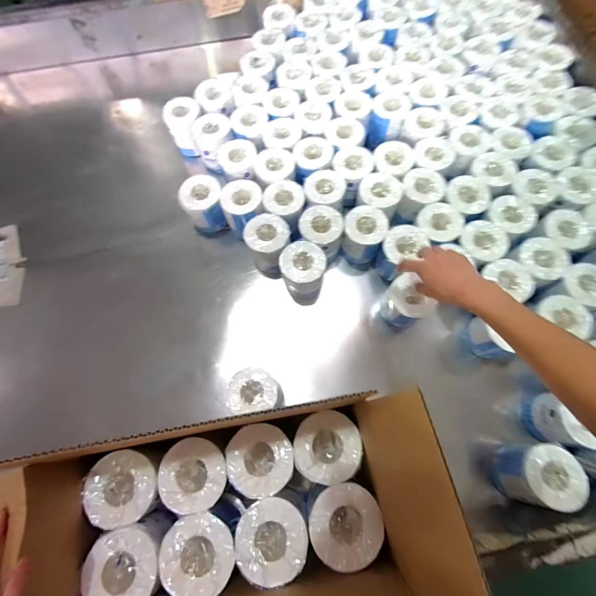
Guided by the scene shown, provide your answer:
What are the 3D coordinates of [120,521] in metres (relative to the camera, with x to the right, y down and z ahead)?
(-0.236, 0.297, 0.418)

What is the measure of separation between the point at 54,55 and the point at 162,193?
0.822 meters

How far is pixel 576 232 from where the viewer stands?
0.672 m

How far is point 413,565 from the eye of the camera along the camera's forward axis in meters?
0.330

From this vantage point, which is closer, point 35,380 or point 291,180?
point 291,180

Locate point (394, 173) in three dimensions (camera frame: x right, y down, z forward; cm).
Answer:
(22.4, -28.8, 72.9)

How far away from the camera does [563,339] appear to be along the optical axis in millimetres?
338

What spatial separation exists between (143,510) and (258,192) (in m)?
0.627

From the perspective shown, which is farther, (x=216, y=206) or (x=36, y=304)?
(x=36, y=304)

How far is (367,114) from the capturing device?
81.0cm

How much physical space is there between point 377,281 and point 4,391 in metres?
0.972

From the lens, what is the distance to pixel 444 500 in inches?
10.56

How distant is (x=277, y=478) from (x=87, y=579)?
0.260 m

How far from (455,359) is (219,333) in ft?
1.902

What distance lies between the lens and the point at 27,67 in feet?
3.733

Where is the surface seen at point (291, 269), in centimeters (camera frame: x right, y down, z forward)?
(-1.5, -5.9, 66.0)

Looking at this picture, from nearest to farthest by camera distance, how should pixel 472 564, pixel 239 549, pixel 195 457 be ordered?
pixel 472 564 → pixel 239 549 → pixel 195 457

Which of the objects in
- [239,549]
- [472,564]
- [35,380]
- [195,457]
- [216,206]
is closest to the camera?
[472,564]

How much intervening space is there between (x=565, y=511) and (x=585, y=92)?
36.68 inches

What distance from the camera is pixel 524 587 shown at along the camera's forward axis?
3.451ft

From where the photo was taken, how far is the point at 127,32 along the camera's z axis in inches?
38.28

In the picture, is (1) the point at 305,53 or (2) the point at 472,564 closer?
(2) the point at 472,564

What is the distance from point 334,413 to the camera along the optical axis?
1.505 ft
